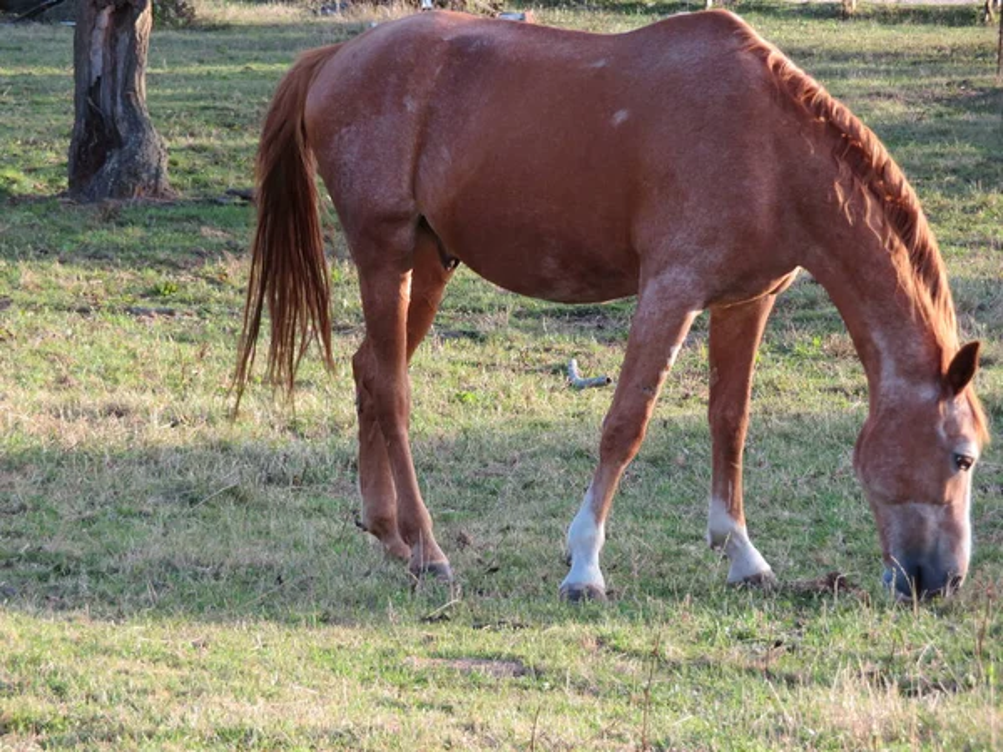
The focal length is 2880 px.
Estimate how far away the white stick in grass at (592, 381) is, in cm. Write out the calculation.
Edge pixels: (568, 361), (611, 384)
Physical span ≈ 31.6 cm
Apparent span = √((611 − 568)² + (384 − 361)²) = 49 px
Distance from the camera = focal length × physical span ÷ apparent span = 2880 × 31.6 ÷ 49 = 1857.3 cm
